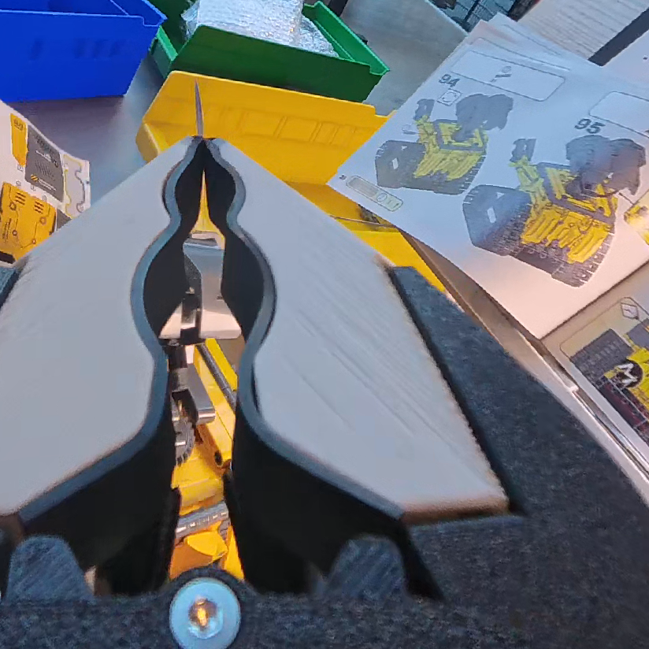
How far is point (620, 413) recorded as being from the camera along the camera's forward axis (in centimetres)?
31.9

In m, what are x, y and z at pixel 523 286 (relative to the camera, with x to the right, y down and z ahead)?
(0.088, -0.022, 0.318)

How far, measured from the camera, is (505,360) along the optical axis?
0.088m

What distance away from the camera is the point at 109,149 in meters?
0.574

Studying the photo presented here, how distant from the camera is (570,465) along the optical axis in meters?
0.077

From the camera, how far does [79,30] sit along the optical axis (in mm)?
528

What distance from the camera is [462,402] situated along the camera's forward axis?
0.268 feet

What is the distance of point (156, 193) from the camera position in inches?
4.19

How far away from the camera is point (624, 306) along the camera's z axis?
1.077ft

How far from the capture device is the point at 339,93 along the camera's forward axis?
80.0 cm

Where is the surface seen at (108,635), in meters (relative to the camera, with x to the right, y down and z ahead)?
(-0.018, 0.024, 0.054)
